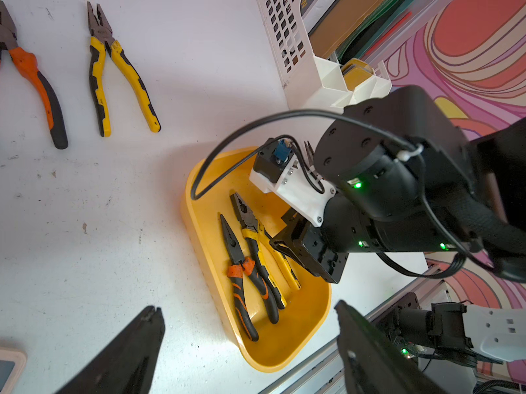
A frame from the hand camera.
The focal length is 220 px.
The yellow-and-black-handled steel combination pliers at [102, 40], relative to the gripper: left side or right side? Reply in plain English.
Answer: Easy: left.
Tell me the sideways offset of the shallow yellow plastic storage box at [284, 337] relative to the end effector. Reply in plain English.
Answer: Looks like 5.0 cm to the right.
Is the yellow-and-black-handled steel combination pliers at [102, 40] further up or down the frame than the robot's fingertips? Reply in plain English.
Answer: The yellow-and-black-handled steel combination pliers at [102, 40] is further up in the frame.
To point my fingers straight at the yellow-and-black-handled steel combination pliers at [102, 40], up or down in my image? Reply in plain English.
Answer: It's up.
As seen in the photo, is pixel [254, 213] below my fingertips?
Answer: No.
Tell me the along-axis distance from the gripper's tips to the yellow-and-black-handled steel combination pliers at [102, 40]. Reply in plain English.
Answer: Something like 27.8 cm.
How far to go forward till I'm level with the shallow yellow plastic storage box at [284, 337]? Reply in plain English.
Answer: Around 11.5 cm forward.
